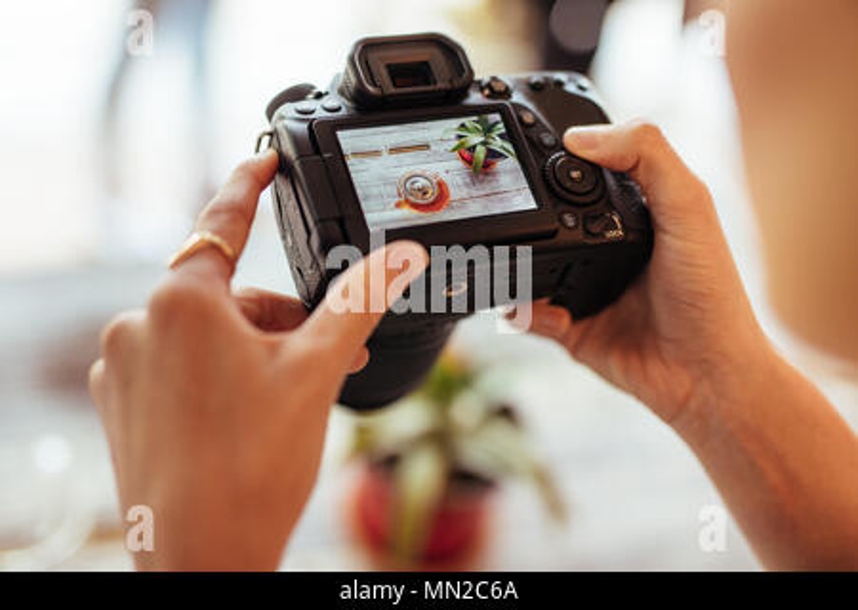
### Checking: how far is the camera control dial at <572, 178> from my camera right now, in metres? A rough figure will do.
About 0.41 m

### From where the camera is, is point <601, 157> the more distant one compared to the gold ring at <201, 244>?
Yes

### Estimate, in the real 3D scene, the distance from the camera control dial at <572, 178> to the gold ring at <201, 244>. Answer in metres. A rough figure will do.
About 0.14 m

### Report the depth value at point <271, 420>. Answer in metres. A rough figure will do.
About 0.33 m

